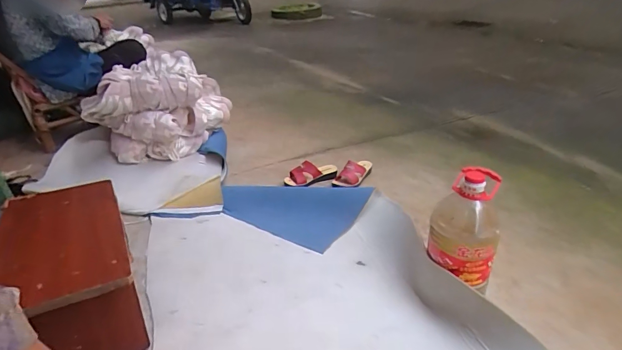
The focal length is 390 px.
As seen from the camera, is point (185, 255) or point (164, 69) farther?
point (164, 69)

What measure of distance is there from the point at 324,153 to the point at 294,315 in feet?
2.91

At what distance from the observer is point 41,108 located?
1.67 meters

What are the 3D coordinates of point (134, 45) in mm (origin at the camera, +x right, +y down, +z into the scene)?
(-850, -621, 1853)

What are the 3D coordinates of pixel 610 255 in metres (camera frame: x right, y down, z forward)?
(0.837, 0.225, 1.078)

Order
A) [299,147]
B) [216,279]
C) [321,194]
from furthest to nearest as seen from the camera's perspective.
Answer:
[299,147] > [321,194] > [216,279]

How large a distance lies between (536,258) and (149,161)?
149.8cm

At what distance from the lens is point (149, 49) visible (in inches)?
74.97

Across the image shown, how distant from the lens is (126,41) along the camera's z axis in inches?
71.66

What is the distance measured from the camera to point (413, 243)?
1.01m

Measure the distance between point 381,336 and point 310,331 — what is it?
163 millimetres

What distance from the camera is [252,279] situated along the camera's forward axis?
1.04 meters

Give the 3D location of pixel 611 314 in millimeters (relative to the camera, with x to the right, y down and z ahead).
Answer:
(696, 322, 893)

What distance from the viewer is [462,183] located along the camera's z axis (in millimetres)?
842

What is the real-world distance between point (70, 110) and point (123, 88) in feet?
1.27

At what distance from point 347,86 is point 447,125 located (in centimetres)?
88.3

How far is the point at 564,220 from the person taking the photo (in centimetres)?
122.7

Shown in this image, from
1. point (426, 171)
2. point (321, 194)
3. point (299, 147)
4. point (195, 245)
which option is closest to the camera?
point (195, 245)

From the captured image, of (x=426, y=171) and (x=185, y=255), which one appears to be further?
(x=426, y=171)

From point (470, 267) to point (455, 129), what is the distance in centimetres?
115.4

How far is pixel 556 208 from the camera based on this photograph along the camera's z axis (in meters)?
1.29

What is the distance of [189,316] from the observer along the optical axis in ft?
3.07
